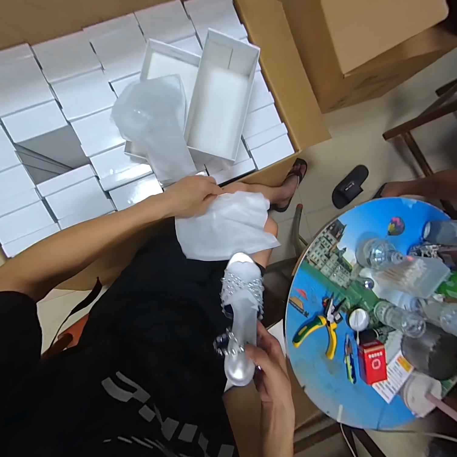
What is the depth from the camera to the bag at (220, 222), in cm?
42.1
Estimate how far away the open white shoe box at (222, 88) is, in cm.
53.5
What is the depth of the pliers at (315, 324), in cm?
44.8
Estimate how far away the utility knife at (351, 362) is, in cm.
47.3
